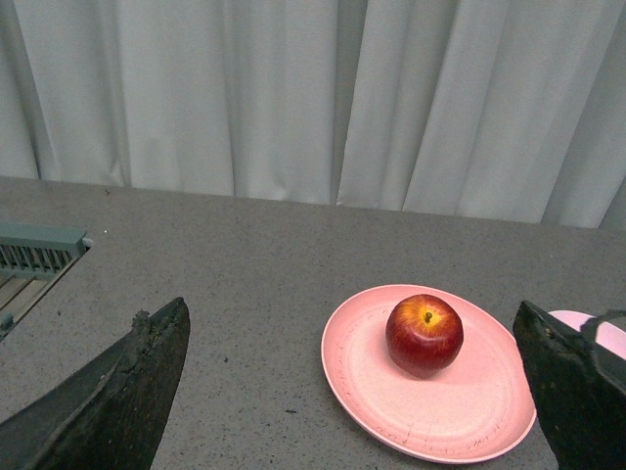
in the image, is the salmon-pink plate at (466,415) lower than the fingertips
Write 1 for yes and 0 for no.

1.

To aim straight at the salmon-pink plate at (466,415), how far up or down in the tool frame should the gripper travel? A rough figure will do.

Down by 28 cm.

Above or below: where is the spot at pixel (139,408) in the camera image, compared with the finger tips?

Below.

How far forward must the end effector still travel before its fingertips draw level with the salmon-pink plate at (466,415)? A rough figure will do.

Approximately 17 cm.

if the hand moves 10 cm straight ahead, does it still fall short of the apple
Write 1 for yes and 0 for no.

1

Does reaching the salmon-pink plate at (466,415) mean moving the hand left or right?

Right.

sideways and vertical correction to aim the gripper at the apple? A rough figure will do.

Right by 10 cm; down by 21 cm.

